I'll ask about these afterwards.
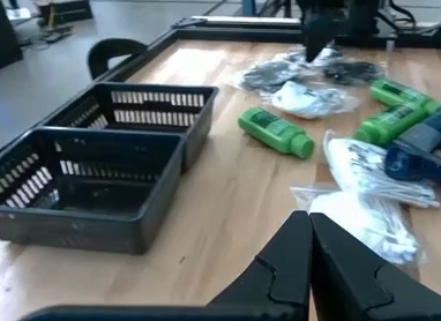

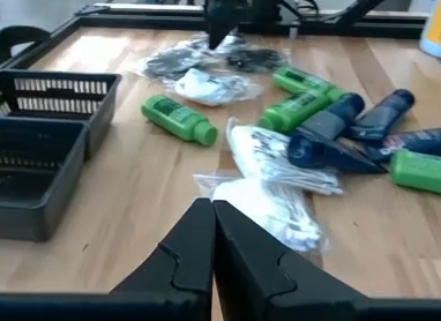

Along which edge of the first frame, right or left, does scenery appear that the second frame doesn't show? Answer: Left.
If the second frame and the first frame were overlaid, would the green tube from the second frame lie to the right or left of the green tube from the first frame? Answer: Left.
